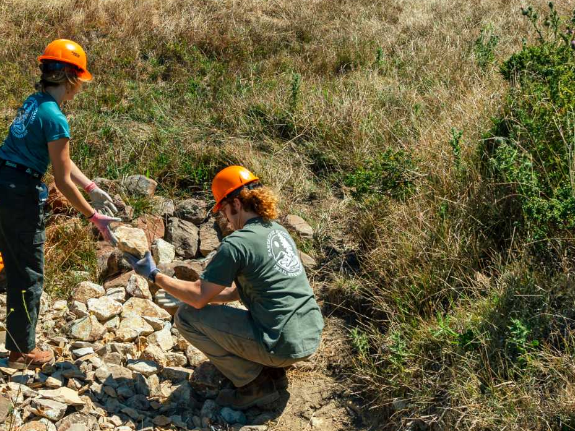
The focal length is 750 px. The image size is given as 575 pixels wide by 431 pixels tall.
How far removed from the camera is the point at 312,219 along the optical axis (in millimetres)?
5701

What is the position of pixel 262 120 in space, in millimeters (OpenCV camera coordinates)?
(-228, -853, 6685)

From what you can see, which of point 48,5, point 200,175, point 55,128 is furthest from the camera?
point 48,5

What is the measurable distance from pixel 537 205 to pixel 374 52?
402cm

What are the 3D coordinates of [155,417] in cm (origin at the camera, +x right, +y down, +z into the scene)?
(-71, 106, 401)

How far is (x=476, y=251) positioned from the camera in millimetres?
4488

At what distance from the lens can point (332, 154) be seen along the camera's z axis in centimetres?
616

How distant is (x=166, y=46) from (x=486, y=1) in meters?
3.80

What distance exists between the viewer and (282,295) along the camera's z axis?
394 cm

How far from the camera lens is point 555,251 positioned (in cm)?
408

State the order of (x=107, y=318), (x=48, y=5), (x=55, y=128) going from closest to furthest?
(x=55, y=128), (x=107, y=318), (x=48, y=5)

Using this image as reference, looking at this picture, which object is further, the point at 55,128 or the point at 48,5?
the point at 48,5

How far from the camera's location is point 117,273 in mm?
5180

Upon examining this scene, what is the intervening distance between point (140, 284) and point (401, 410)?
1.96 metres

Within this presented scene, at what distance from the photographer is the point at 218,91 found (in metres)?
7.23

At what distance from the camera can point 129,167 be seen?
6204 mm

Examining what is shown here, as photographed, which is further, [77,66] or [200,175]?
[200,175]

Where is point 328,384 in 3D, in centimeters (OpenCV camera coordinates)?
(22, 95, 438)

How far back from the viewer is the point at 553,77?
15.6ft

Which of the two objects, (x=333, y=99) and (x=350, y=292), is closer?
(x=350, y=292)

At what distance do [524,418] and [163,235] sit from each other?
2965 millimetres

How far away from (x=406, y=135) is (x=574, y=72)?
4.61ft

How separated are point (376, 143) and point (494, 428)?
2993 millimetres
